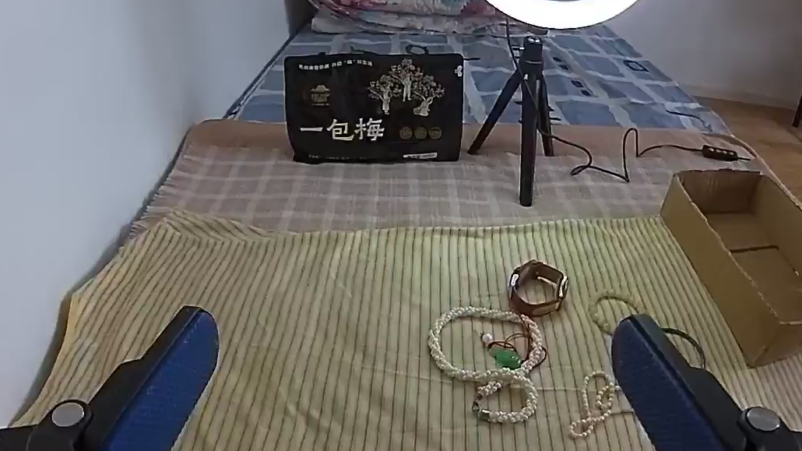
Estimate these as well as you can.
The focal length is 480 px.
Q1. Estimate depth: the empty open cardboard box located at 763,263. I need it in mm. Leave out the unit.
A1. 459

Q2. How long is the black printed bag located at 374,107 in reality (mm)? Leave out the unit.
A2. 236

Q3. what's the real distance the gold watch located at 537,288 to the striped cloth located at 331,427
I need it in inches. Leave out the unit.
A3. 9.4

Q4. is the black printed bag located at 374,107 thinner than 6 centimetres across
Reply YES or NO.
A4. NO.

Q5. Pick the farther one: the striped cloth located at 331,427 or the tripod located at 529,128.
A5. tripod

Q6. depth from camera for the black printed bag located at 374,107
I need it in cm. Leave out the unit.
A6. 62.4

